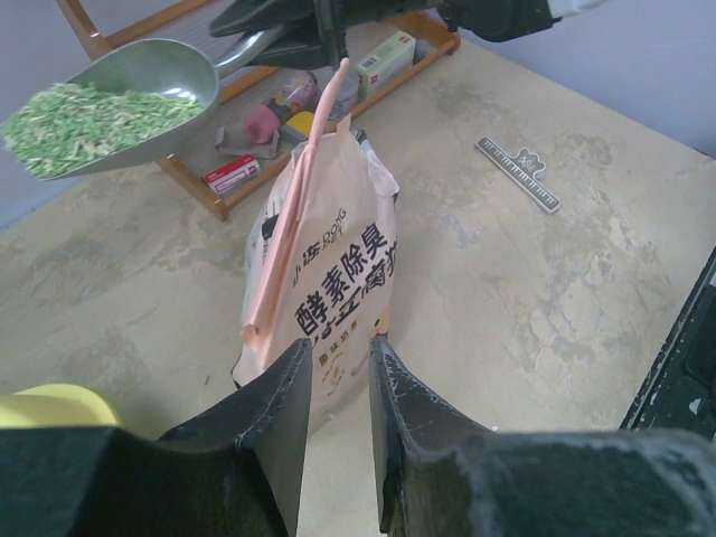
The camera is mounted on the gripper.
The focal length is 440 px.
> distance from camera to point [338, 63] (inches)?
14.2 in
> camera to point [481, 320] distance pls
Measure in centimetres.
49.6 cm
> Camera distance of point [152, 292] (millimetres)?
508 mm
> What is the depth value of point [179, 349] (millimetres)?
474 mm
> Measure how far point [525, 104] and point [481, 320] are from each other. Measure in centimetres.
38.3 cm
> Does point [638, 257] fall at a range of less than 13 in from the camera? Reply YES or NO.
NO
